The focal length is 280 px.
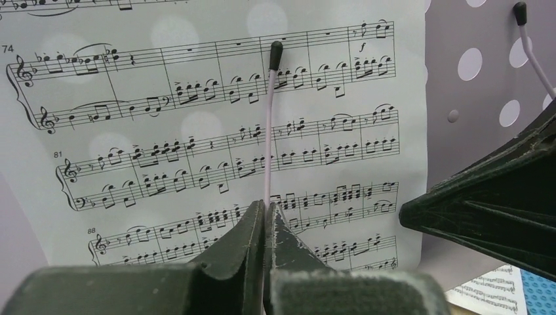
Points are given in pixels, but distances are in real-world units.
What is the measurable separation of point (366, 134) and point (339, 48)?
0.161ft

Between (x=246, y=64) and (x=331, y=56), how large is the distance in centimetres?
4.3

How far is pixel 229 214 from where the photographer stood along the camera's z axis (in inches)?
6.04

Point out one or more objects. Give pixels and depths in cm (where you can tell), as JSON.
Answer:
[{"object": "thin lilac retaining wire", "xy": [270, 130]}, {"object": "white sheet-music page", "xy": [164, 151], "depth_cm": 13.6}, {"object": "lilac perforated music stand", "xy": [459, 98], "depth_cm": 17.8}]

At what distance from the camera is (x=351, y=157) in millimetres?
163

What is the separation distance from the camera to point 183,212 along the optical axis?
14.7cm

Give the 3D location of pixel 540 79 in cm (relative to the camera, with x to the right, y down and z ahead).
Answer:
(18.3, -5.7, 19.7)

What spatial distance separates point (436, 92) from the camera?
0.557ft

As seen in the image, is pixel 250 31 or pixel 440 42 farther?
pixel 440 42

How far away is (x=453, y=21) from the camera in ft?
0.52

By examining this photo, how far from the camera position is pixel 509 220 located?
139 mm

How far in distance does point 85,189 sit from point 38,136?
30 millimetres

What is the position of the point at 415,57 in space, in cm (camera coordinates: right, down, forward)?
(7.3, -5.6, 15.4)

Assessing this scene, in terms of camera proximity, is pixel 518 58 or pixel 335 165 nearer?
pixel 335 165

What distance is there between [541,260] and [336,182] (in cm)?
10.4

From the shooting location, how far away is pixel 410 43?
5.97 inches

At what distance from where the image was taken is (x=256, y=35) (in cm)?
12.9

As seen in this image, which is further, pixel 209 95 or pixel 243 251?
pixel 209 95
